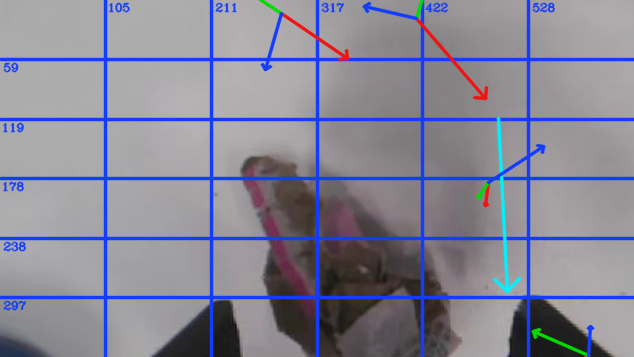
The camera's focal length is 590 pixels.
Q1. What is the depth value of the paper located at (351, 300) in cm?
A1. 11.8

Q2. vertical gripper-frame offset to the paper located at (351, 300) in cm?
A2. up: 0.5

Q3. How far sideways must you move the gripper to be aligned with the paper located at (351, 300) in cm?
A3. left: 0.4

